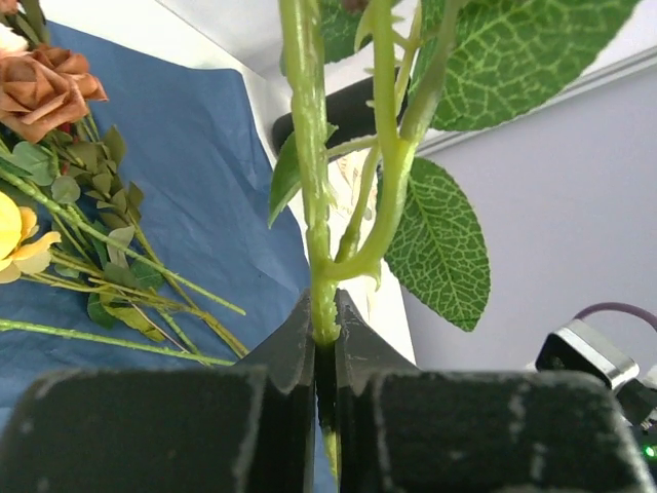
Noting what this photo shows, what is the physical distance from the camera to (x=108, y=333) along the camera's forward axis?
12.56 inches

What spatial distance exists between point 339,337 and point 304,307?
2.7cm

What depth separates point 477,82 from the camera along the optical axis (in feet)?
0.296

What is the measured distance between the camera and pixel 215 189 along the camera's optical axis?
1.531ft

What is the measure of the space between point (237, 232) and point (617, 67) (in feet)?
2.674

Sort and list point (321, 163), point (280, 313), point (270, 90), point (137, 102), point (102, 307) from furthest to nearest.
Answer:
point (270, 90) > point (280, 313) > point (137, 102) > point (102, 307) > point (321, 163)

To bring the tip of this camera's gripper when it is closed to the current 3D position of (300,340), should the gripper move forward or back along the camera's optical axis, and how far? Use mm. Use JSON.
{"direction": "back", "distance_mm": 55}

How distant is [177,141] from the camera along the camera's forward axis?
43.6cm

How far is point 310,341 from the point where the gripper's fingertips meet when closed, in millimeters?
55

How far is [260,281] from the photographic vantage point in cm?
49.4

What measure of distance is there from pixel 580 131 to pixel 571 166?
0.076 metres

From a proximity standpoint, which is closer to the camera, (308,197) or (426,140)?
(308,197)

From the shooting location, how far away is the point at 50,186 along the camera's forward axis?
287mm

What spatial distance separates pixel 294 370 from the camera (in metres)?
0.076

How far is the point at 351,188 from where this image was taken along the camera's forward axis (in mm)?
809

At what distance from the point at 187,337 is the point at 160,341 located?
3.1 cm

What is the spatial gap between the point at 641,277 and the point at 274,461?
910mm

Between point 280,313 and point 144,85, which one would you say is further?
point 280,313

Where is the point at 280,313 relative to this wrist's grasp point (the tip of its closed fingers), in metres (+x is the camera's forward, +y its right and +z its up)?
(0.363, -0.064, -0.065)

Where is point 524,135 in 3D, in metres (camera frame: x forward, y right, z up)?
(0.889, 0.429, 0.255)

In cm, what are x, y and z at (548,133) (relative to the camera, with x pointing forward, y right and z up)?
(86.3, 47.1, 25.3)

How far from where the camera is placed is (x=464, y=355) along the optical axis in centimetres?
88.3

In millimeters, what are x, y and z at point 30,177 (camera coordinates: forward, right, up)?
(268, -204, 49)

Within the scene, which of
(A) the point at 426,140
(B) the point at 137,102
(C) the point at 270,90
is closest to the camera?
(B) the point at 137,102

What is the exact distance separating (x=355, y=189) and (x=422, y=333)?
1.229ft

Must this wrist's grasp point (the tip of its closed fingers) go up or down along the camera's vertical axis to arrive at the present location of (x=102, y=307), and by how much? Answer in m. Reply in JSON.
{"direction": "down", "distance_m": 0.029}

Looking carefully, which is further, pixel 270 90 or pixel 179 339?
pixel 270 90
